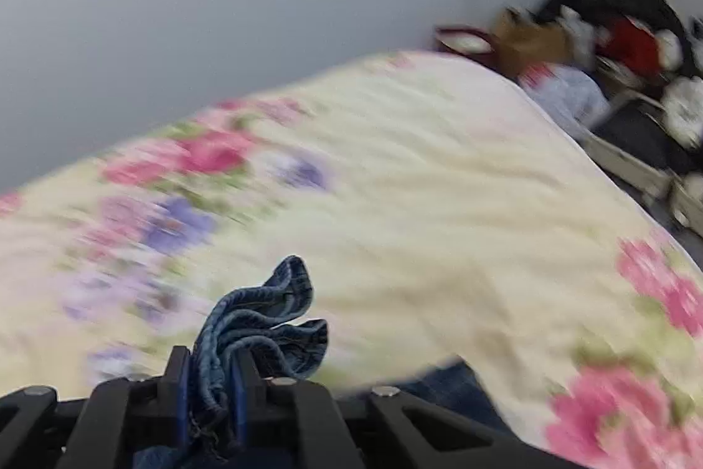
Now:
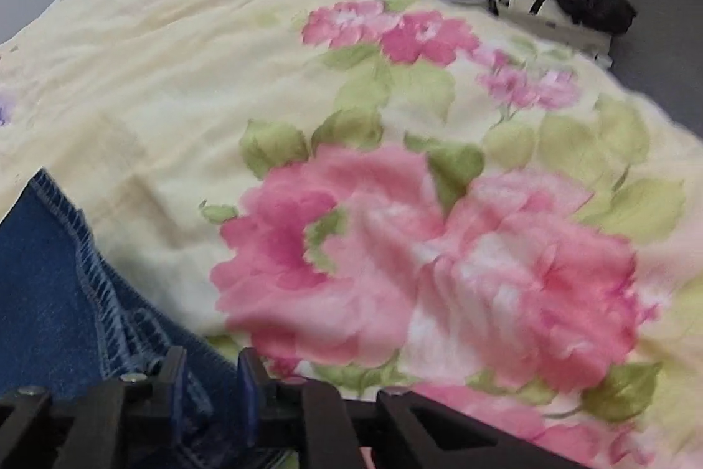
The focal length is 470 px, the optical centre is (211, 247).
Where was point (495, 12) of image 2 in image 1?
[673, 191]
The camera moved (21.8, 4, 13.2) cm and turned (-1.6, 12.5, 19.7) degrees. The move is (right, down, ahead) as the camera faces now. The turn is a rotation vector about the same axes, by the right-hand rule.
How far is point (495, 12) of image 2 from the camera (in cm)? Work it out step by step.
In image 1: (673, 191)
Lens distortion: too large to triangulate
Estimated depth ≈ 100.3 cm
